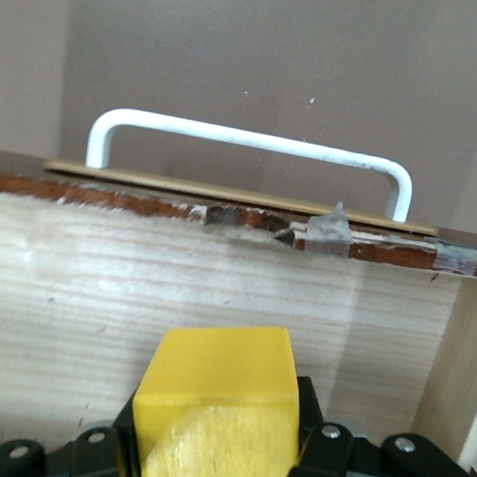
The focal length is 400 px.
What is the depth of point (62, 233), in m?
0.23
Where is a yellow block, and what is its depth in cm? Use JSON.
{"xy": [215, 400], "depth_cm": 11.3}
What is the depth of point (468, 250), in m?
0.19
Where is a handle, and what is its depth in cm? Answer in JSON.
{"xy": [106, 124], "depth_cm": 19.0}
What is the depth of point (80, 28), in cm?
30.3
